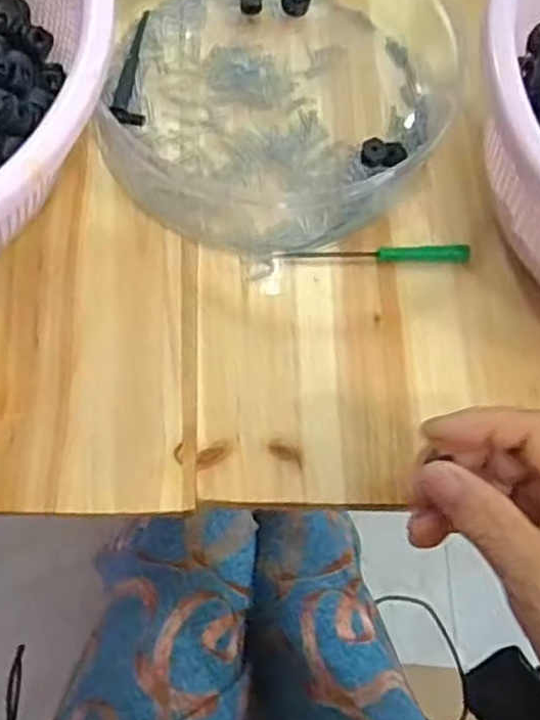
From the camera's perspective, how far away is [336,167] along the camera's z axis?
1.402 feet

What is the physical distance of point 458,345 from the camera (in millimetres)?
408

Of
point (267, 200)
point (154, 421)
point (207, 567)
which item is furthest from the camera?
point (207, 567)

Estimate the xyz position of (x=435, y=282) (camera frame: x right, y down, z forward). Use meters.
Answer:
(0.088, -0.041, 0.418)

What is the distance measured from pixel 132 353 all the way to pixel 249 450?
0.078m

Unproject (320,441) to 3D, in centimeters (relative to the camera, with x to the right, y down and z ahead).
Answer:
(2.5, 4.1, 37.5)

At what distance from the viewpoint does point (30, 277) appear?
0.392 meters

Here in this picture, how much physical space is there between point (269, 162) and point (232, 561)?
0.335m

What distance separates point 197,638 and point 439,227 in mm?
344

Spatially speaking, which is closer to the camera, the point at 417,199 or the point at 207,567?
the point at 417,199

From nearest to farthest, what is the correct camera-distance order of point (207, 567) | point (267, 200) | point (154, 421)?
point (154, 421) < point (267, 200) < point (207, 567)

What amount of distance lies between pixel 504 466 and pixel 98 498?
18.5cm

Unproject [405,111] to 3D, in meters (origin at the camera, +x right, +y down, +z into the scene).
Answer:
(0.077, -0.142, 0.453)

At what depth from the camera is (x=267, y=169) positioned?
1.398 feet

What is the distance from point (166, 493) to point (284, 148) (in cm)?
20.5

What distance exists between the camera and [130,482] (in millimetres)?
359

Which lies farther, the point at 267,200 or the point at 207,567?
the point at 207,567

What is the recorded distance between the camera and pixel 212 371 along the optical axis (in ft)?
1.262

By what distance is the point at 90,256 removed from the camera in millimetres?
401

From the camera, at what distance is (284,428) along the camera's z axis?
0.376 meters

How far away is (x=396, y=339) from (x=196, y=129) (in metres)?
0.165

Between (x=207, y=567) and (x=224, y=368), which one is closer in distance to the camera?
(x=224, y=368)

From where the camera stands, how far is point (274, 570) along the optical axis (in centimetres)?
64.8
